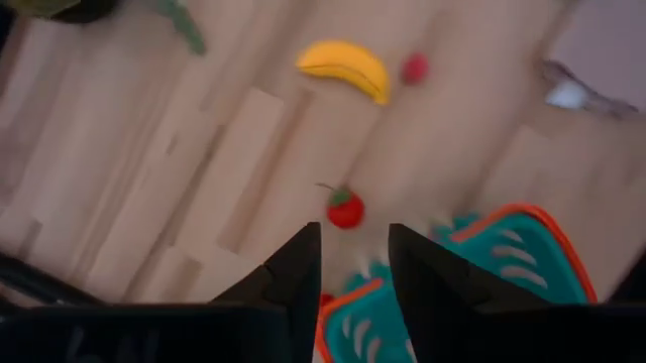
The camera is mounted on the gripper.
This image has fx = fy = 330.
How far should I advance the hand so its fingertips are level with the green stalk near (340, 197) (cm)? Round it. I'd say 22 cm.
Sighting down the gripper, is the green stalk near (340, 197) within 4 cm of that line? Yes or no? No
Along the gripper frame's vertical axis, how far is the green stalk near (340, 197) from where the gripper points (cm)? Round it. Shift 7 cm down.
